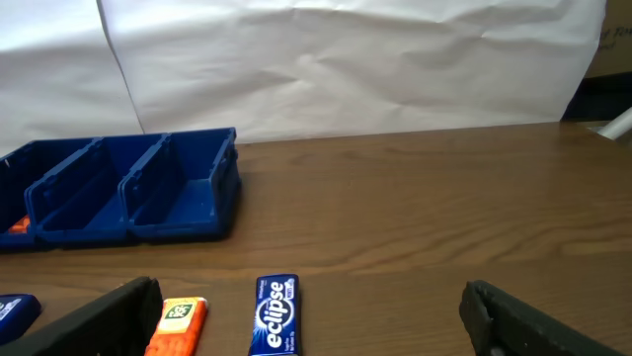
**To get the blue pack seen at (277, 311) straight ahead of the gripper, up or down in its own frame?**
Down

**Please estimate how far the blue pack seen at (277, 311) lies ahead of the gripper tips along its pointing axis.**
10.8 centimetres

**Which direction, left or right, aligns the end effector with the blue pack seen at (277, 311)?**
Left

